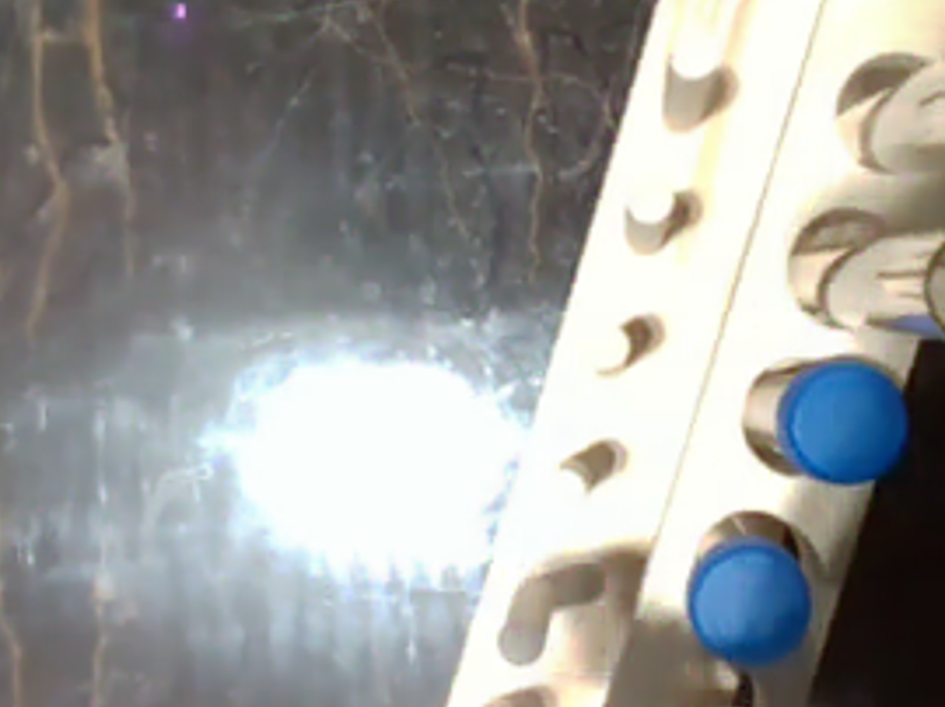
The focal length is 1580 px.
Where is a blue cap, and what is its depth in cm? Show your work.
Pixel: (845, 418)
Endpoints: (778, 423), (908, 423)
Apparent size = 908 - 778 = 130 px
Actual size ≈ 2.1 cm
Distance from the camera = focal length * actual size / apparent size = 1580 * 2.1 / 130 = 25.5 cm
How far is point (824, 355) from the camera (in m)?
0.286
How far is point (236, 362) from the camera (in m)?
0.375
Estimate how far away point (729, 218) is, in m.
0.358
